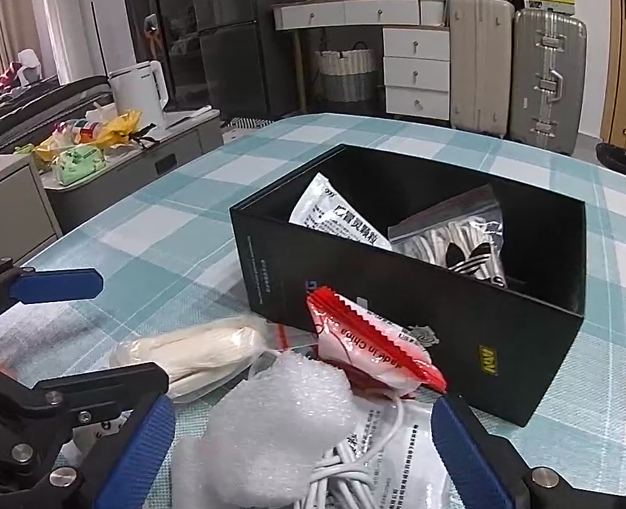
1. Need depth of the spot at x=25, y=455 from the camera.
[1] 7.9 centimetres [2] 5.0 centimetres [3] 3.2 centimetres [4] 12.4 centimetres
1
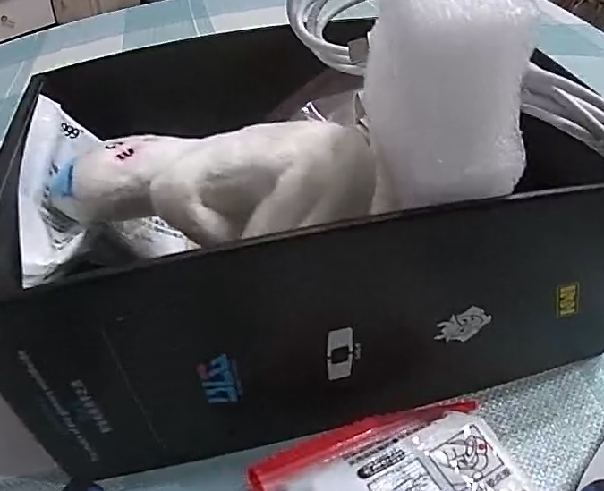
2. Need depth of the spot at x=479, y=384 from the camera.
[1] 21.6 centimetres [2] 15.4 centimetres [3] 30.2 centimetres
2
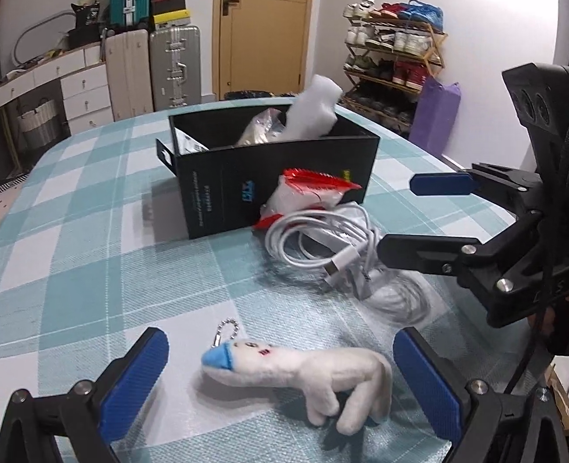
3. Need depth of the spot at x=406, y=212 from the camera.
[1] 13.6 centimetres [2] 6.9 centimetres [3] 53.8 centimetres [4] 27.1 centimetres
4
